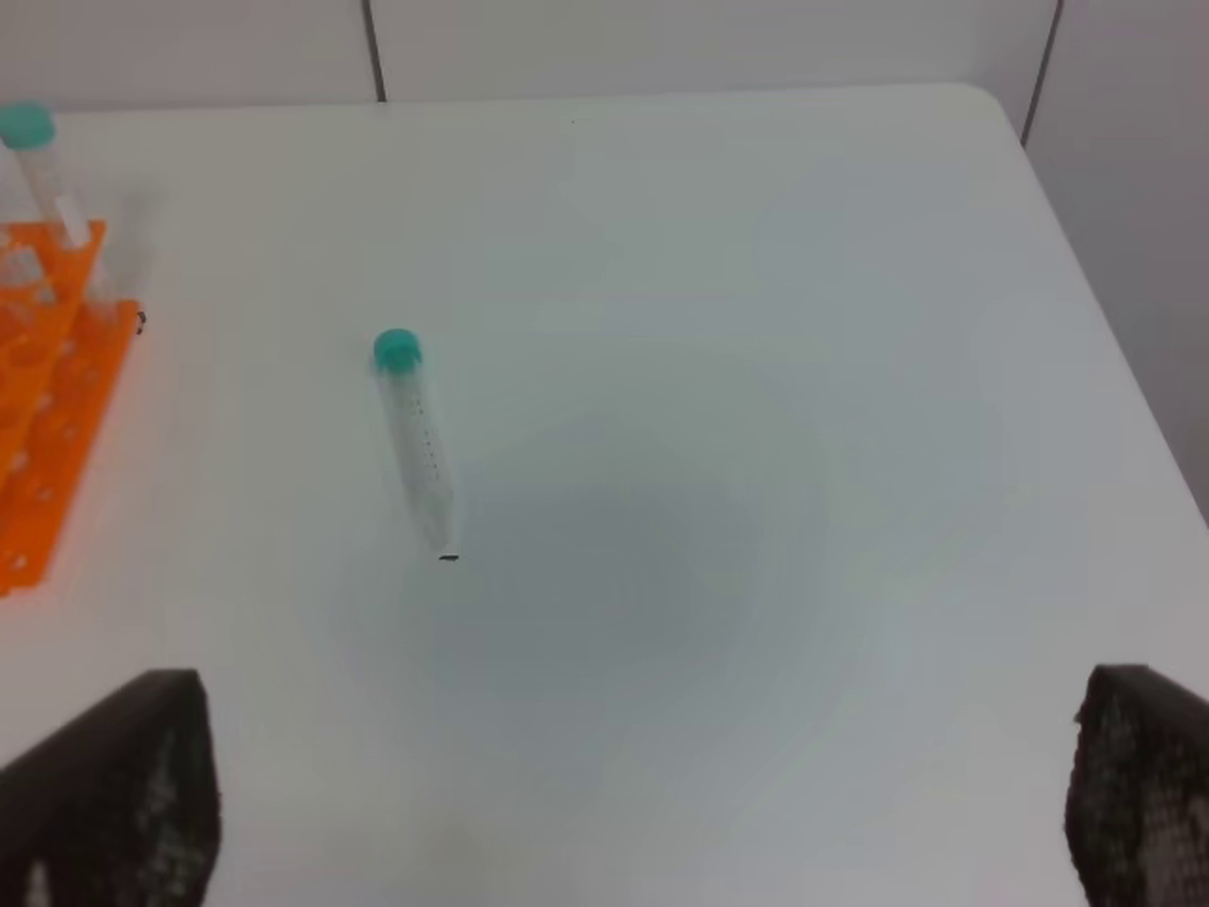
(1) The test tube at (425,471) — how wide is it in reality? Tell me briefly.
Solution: Around 20 millimeters across.
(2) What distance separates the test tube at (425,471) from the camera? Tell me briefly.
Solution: About 483 millimeters from the camera.
